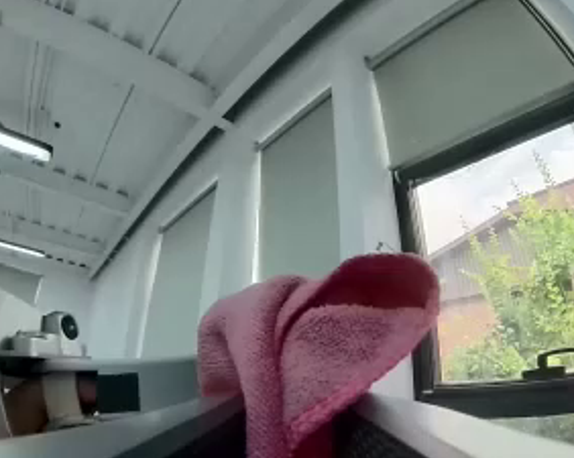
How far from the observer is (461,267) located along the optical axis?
0.94m

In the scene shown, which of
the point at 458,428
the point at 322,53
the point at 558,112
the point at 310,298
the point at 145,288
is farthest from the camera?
the point at 145,288

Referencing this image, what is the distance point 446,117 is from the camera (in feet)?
3.32

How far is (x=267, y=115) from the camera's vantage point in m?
1.81

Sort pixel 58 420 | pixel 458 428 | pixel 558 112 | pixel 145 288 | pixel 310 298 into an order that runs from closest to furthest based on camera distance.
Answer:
pixel 458 428 → pixel 310 298 → pixel 58 420 → pixel 558 112 → pixel 145 288

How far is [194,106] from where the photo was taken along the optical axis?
6.371 feet

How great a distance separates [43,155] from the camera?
81.93 inches

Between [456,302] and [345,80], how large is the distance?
0.98m

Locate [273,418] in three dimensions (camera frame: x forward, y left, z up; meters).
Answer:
(0.084, 0.005, -0.057)

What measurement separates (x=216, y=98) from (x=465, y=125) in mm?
1545

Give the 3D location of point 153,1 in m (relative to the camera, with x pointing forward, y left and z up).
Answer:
(1.430, 0.743, 1.256)

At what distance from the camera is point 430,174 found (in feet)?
3.51

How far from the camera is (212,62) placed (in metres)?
1.83

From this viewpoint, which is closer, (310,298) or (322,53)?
(310,298)

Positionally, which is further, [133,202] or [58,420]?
[133,202]

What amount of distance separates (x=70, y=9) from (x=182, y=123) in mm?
1112

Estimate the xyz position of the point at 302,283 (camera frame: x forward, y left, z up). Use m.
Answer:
(0.104, -0.005, -0.019)

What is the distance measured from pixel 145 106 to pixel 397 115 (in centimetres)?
183.8

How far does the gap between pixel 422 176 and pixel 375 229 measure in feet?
1.14

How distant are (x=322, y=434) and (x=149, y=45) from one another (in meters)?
2.19

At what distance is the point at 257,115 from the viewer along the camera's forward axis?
1852 millimetres

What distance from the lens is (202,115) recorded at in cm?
200.0

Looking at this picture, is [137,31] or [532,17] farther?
[137,31]
